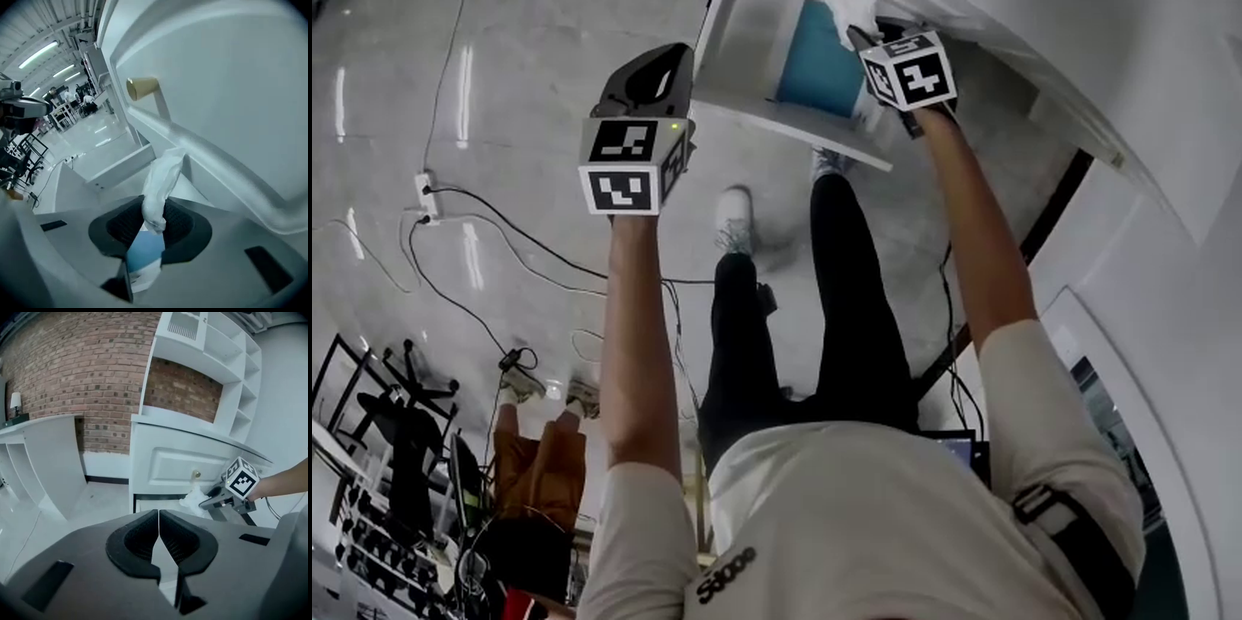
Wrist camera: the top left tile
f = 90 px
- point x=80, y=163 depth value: 102.3 centimeters
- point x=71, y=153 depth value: 123.3 centimeters
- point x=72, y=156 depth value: 117.3 centimeters
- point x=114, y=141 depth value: 116.3 centimeters
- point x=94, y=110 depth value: 251.7 centimeters
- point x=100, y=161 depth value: 95.6 centimeters
